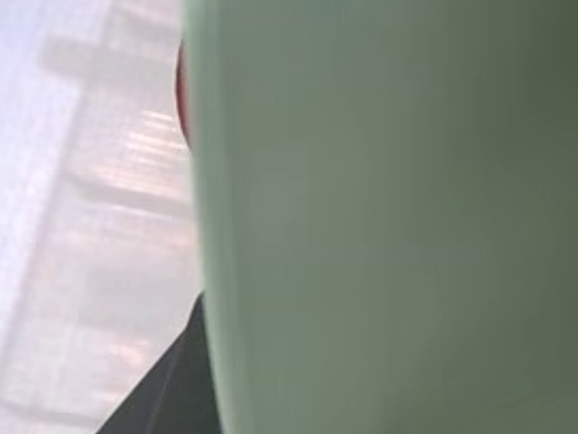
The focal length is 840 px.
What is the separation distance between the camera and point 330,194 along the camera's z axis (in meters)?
0.058

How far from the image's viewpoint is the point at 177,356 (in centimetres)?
7.3

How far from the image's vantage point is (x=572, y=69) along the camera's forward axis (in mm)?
55

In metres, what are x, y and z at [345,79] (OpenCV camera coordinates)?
(0.004, -0.009, 0.056)

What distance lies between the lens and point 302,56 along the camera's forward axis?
0.184 ft

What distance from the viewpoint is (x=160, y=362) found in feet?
0.241

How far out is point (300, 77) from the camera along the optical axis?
0.057 m

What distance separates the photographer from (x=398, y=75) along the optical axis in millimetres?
56

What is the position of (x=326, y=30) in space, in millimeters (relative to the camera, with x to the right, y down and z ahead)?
(3, -12, 56)

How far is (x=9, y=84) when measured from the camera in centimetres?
65.8

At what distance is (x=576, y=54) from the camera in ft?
0.178
